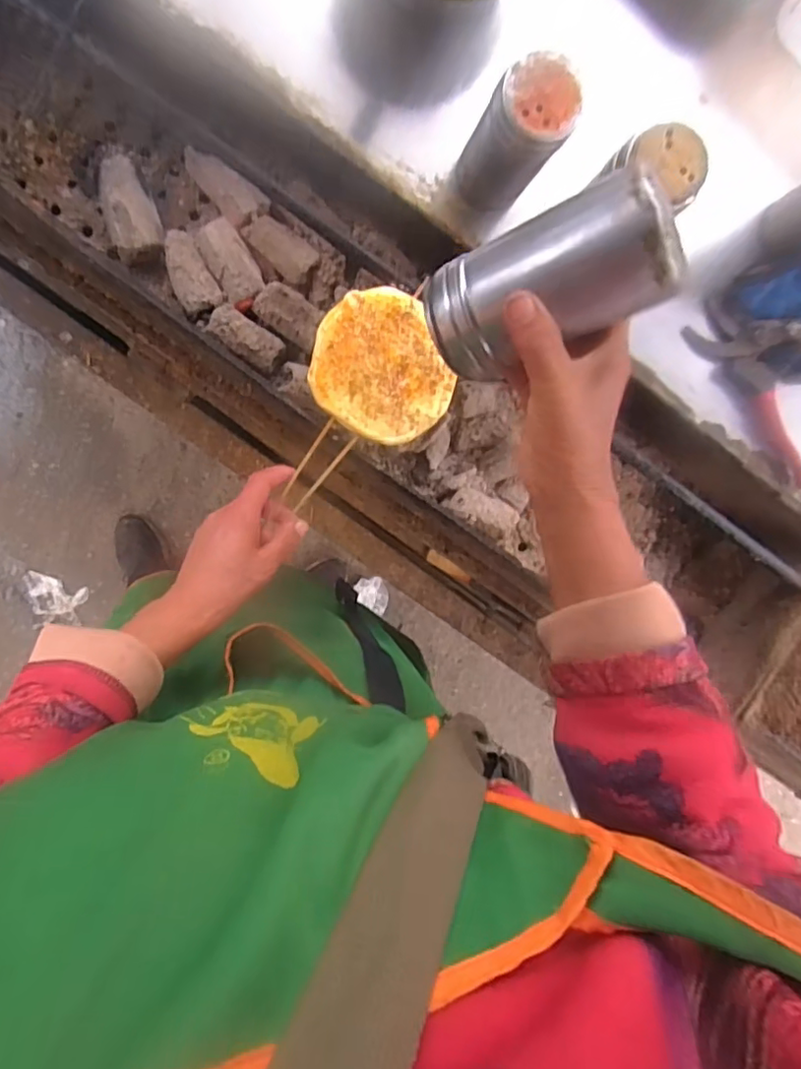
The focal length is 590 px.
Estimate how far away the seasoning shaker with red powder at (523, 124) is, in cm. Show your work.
Edges: (562, 56), (477, 214)
Physical size ≈ 14.1 cm
Apparent size = √((562 − 477)² + (214 − 56)²) = 179 px
Distance from the camera = focal length × physical size / apparent size = 590 × 14.1 / 179 = 46.5 cm
